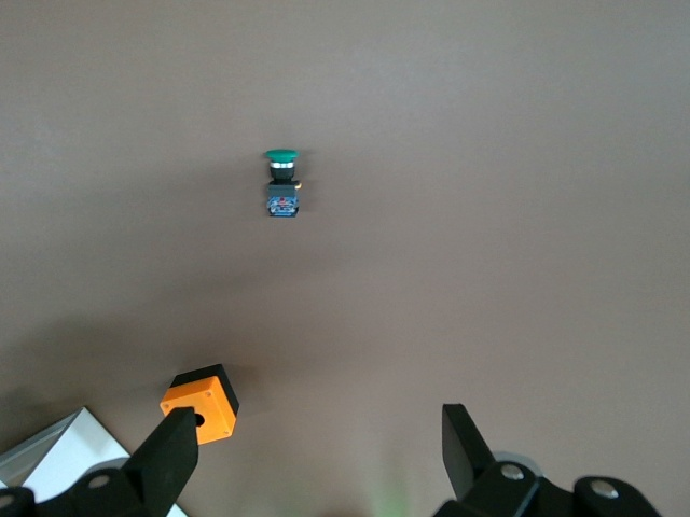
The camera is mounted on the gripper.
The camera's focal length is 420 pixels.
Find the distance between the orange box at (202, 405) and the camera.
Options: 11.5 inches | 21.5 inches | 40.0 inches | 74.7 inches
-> 21.5 inches
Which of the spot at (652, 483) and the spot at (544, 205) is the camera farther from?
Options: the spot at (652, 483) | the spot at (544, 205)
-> the spot at (652, 483)
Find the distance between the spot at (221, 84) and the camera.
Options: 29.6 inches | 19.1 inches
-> 19.1 inches
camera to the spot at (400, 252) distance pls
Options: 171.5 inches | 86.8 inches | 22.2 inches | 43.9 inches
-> 22.2 inches
